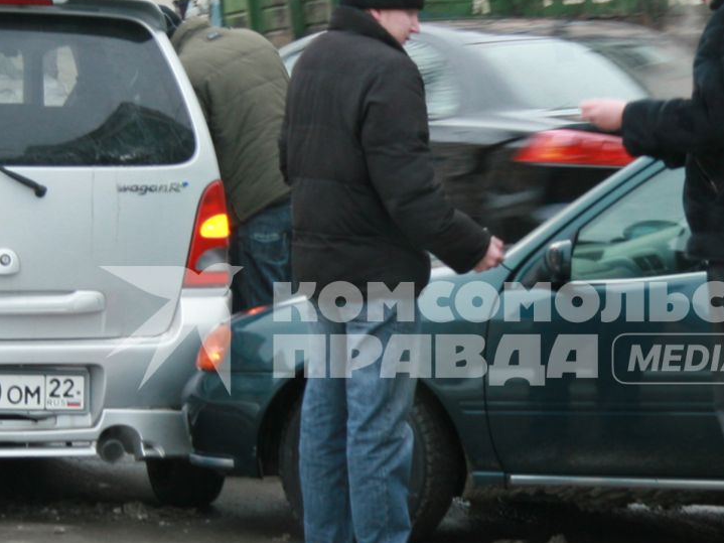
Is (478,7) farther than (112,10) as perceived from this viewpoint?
Yes

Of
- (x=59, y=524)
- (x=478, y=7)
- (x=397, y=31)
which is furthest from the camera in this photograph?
(x=478, y=7)

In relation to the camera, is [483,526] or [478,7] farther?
[478,7]

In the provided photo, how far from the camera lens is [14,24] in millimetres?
8128

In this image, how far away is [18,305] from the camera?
7958 mm

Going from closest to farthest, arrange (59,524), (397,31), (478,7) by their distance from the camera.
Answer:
(397,31) < (59,524) < (478,7)

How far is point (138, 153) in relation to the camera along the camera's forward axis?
8160mm

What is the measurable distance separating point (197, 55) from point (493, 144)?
1.23m

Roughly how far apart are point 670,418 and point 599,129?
1009 millimetres

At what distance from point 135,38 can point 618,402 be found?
220 cm

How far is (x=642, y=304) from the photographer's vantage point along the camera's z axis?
23.7 feet

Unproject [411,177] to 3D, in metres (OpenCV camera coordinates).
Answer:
(0.14, -0.26, 6.71)

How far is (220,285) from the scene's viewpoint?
828 centimetres

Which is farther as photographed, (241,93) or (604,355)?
(241,93)

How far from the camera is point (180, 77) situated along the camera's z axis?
27.2 feet

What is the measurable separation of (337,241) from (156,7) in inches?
72.3

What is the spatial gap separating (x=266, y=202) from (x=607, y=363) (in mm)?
2772

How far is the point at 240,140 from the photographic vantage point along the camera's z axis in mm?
9715

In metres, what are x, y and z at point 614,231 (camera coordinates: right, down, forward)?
(0.77, -0.12, 7.37)

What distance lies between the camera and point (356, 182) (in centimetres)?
681

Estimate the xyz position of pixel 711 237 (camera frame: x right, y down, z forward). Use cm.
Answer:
(96, -9, 663)

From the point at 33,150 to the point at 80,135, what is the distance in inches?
6.7

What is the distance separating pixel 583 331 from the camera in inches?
287
